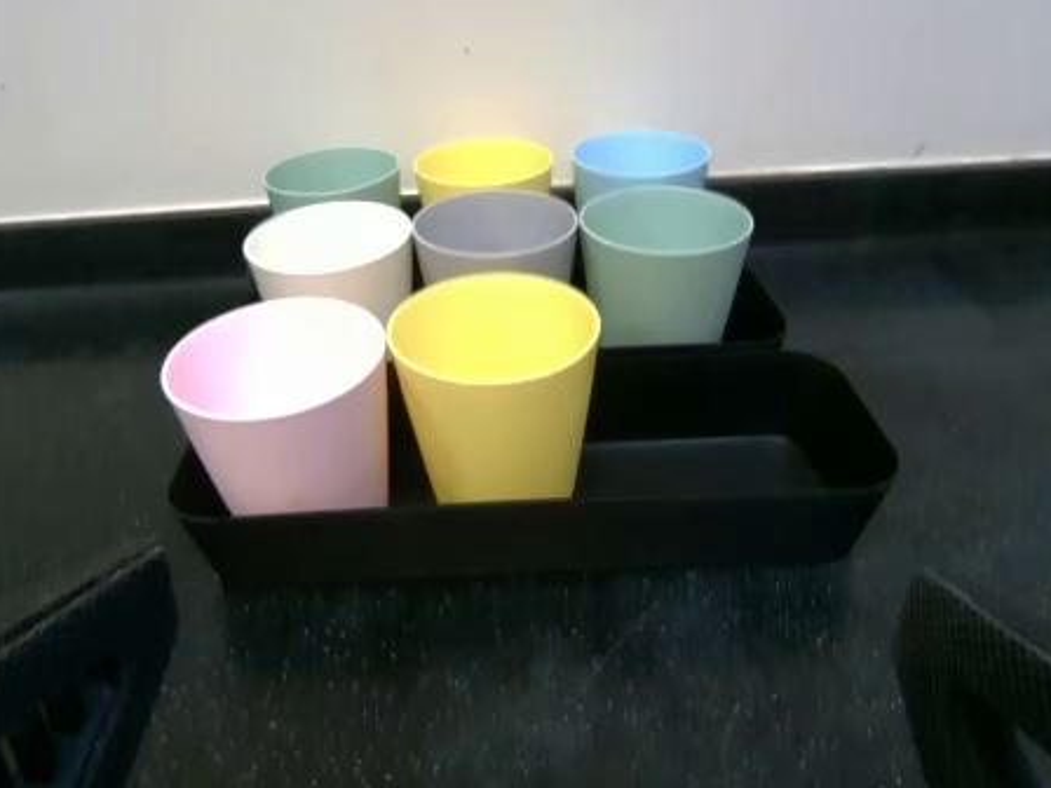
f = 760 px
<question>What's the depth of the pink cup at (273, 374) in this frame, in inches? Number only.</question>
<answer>11.5</answer>
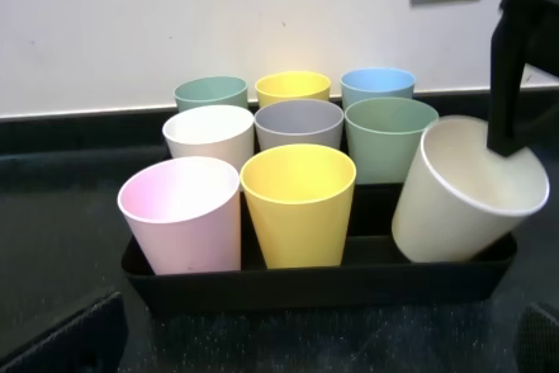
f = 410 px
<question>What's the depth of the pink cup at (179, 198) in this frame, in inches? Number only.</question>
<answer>11.5</answer>
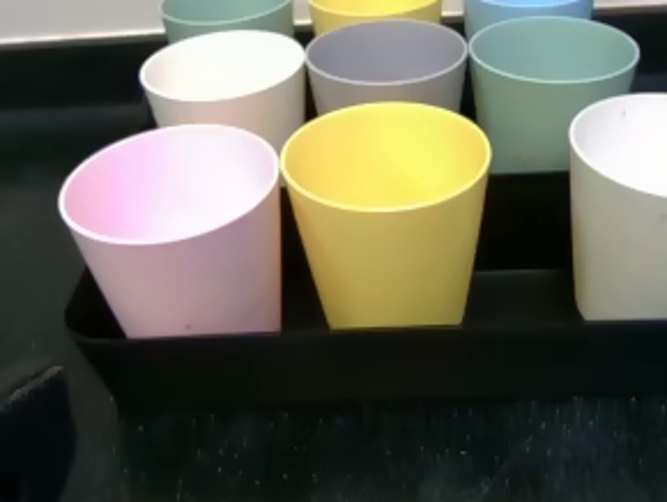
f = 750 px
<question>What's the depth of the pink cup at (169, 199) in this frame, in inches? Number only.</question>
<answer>11.5</answer>
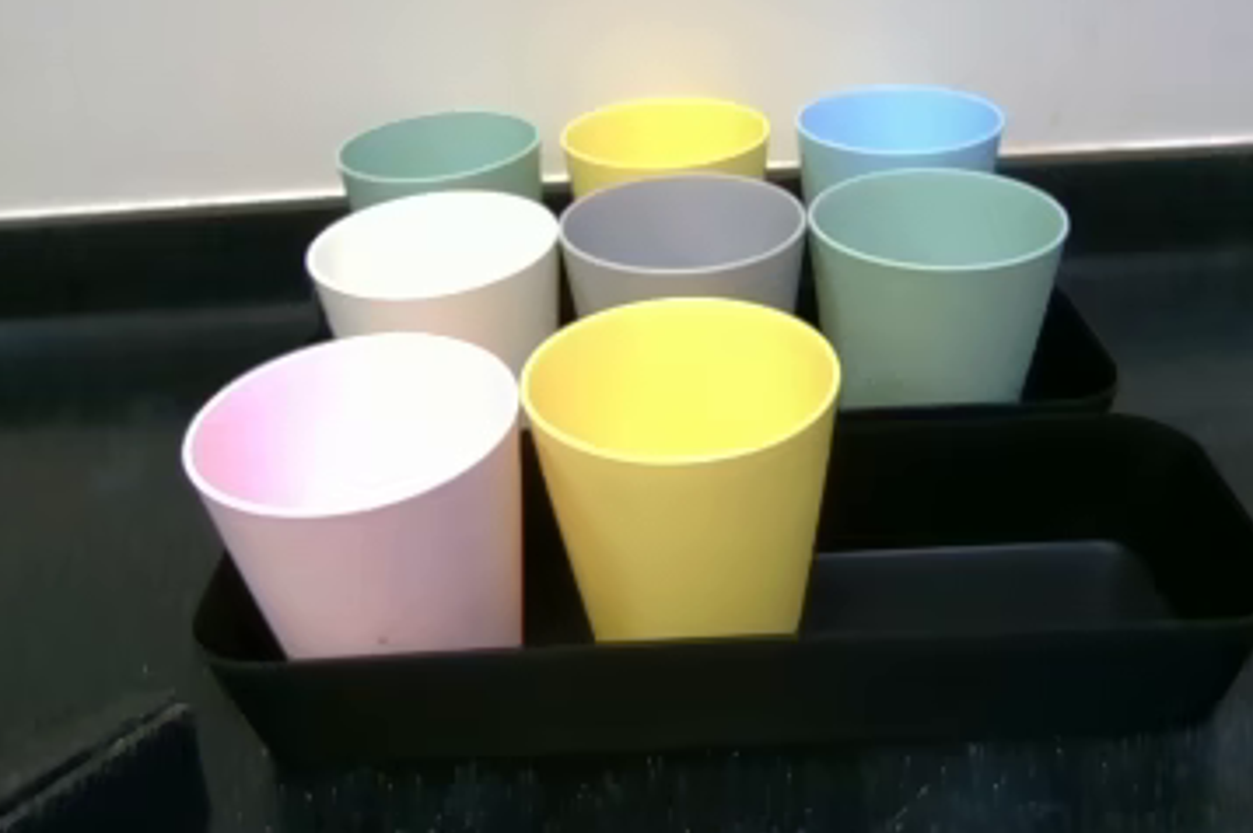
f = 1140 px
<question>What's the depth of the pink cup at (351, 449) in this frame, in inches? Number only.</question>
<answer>11.5</answer>
